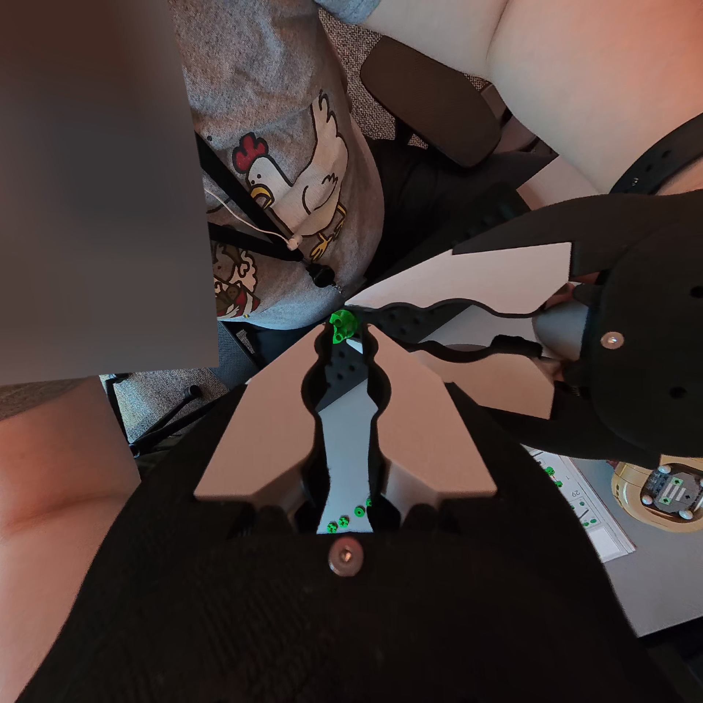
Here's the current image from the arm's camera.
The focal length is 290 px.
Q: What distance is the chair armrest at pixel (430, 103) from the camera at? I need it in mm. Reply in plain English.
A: Relative to the camera, the chair armrest at pixel (430, 103) sits at a depth of 436 millimeters.
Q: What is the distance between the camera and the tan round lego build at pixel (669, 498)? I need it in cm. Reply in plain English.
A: The tan round lego build at pixel (669, 498) is at a depth of 32.0 centimeters.
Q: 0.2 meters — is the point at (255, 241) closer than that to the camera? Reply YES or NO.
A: NO
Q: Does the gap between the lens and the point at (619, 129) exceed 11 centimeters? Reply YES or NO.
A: YES
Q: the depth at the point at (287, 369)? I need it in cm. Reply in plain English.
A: From the viewpoint of this photo, the point at (287, 369) is 10.2 centimeters away.
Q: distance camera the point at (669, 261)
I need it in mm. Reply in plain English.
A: The distance from the camera to the point at (669, 261) is 88 millimeters.
